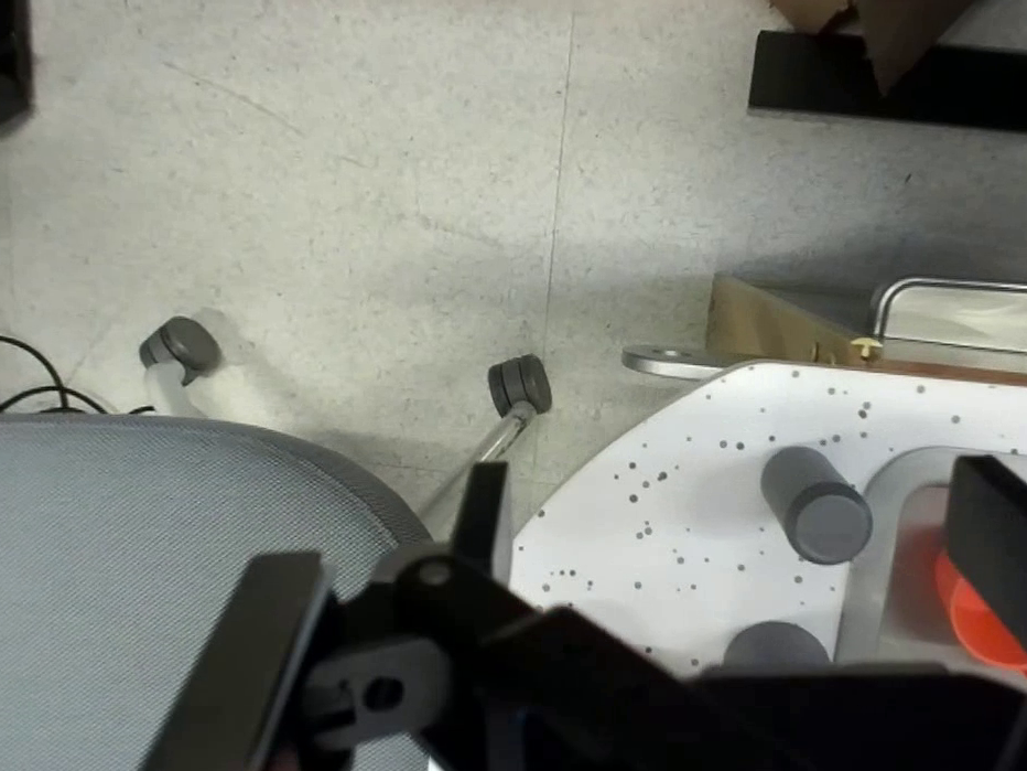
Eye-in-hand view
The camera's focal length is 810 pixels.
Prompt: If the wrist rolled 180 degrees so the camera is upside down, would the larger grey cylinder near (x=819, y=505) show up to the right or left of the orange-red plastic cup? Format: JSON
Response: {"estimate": "right"}

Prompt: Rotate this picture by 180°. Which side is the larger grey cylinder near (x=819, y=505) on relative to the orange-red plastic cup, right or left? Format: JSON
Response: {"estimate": "right"}

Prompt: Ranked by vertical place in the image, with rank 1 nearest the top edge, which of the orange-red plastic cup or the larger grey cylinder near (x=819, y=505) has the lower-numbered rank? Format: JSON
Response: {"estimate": "the larger grey cylinder"}

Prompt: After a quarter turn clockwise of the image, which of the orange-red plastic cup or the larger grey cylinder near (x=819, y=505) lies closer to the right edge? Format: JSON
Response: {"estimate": "the larger grey cylinder"}

